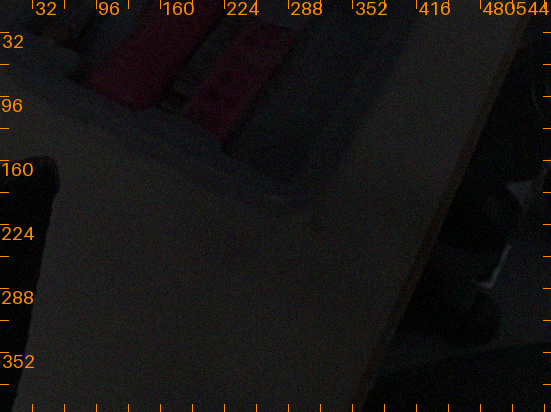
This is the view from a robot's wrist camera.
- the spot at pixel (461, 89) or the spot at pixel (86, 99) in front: the spot at pixel (86, 99)
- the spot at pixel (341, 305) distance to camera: 211 mm
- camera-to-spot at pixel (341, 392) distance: 201 mm
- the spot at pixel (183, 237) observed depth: 214 mm
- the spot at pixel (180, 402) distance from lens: 195 mm
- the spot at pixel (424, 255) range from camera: 225 mm
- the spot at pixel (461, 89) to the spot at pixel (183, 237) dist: 109 mm
